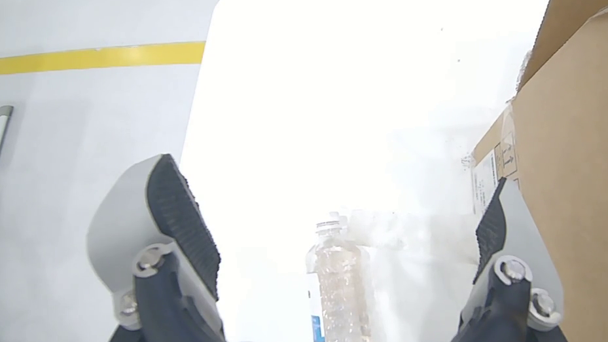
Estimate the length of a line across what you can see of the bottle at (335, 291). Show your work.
Actual size ~ 6.8 cm
Edge pixels: (309, 295), (364, 287)
Apparent size = sqrt((364 - 309)**2 + (295 - 287)**2) = 56 px
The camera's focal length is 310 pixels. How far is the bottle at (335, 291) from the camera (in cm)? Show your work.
Depth = focal length * actual size / apparent size = 310 * 6.8 / 56 = 37.6 cm
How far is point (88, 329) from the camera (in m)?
1.067
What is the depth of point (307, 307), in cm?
38.4
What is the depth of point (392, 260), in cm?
38.1
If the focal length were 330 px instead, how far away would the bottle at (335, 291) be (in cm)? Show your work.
Depth = focal length * actual size / apparent size = 330 * 6.8 / 56 = 40.1 cm
